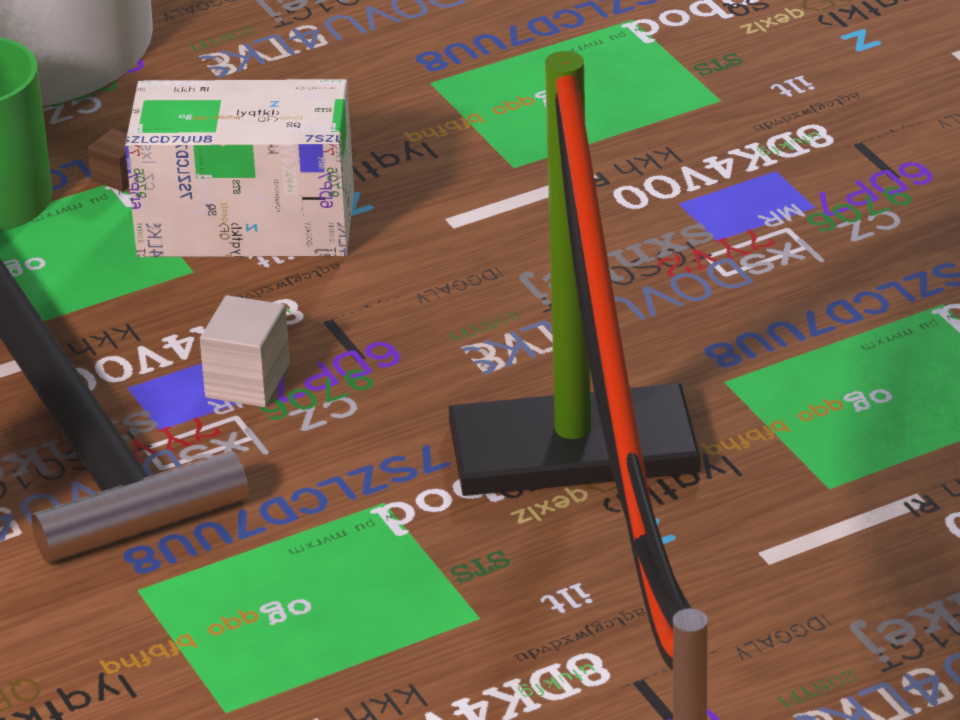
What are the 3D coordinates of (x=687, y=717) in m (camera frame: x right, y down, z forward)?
(0.088, 0.151, 1.627)

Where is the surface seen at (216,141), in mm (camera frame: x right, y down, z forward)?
(-147, -122, 2146)

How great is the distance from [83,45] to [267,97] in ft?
0.59

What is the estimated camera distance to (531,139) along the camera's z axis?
89.67 inches

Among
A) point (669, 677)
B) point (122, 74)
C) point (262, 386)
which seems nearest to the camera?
point (669, 677)

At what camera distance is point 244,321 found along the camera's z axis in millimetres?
2071

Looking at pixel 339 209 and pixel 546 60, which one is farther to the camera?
pixel 339 209

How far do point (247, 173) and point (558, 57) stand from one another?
312 millimetres

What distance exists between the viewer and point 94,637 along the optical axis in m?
1.93

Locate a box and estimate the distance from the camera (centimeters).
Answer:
[240,168], 215.4 centimeters

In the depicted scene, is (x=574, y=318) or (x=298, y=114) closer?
(x=574, y=318)

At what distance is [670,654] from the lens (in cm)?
164.3

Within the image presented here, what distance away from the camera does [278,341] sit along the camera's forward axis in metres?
2.08

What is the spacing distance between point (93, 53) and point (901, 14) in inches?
19.52

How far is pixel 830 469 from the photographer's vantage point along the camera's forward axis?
2019mm

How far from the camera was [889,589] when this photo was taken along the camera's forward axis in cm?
194.0

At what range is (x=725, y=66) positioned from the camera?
2334 mm

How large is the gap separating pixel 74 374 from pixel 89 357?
0.05m
